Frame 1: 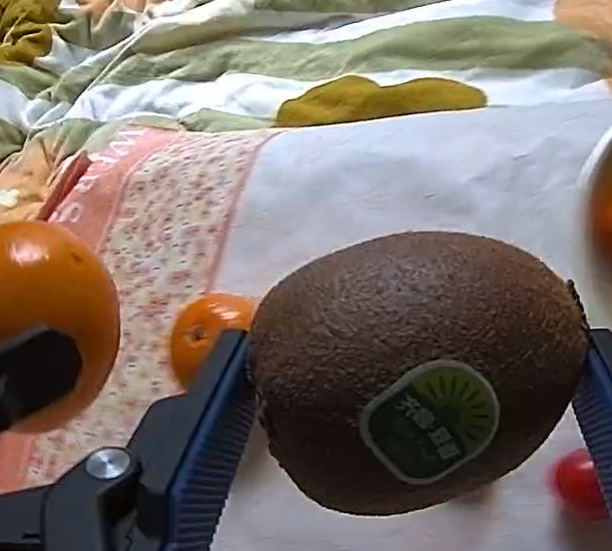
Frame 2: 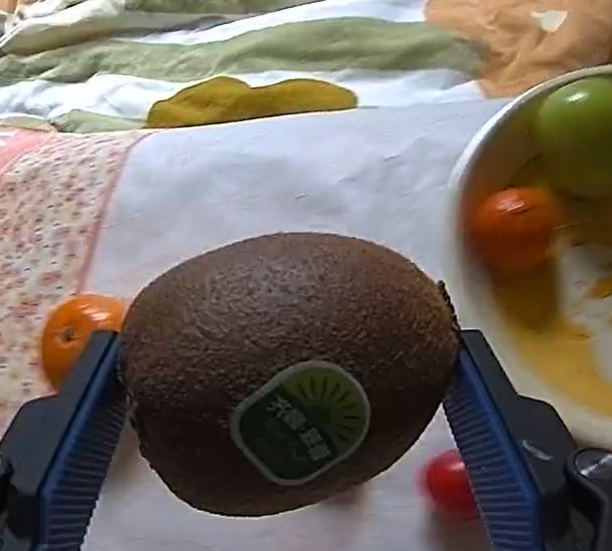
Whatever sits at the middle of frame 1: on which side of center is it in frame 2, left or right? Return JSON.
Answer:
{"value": "left"}
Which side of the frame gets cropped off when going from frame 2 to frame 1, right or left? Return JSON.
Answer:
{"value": "right"}
